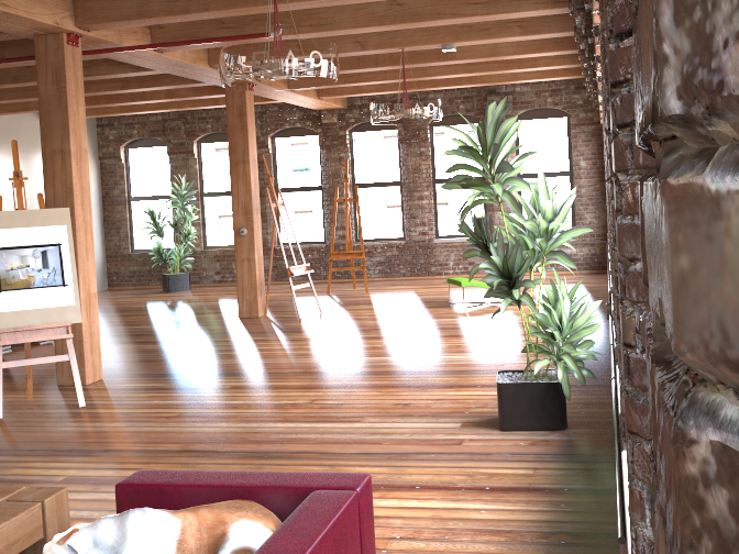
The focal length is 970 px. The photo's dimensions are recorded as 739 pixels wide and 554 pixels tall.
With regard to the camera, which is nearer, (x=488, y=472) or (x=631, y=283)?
(x=631, y=283)

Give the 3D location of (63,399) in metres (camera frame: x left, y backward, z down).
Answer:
(2.50, -8.01, 1.00)

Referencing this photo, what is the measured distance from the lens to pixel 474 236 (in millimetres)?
6247

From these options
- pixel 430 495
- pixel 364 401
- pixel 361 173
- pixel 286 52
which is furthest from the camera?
pixel 361 173

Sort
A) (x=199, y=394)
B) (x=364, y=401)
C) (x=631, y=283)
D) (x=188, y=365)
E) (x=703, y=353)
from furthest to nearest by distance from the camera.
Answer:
1. (x=188, y=365)
2. (x=199, y=394)
3. (x=364, y=401)
4. (x=631, y=283)
5. (x=703, y=353)

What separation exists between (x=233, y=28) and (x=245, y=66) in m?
3.54

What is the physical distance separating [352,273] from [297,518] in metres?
13.0

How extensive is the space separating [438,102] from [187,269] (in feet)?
29.4

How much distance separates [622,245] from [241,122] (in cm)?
1130

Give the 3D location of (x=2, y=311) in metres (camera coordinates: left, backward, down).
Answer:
(2.83, -7.53, 0.27)

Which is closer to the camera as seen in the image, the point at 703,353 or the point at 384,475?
the point at 703,353

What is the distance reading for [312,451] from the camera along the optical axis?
5.96 meters

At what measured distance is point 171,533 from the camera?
291 centimetres

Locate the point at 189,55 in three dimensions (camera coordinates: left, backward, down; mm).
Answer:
(1980, -10606, -2440)

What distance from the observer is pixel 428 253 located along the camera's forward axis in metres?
17.1

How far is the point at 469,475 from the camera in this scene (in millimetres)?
5282

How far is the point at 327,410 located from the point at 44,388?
2943 millimetres

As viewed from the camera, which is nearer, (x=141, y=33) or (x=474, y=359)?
(x=474, y=359)

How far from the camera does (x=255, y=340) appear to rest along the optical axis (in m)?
10.8

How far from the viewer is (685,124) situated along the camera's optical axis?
0.29 metres

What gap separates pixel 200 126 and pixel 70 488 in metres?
13.1

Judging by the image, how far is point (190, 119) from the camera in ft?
58.7

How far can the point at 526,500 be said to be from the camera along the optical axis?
15.8ft
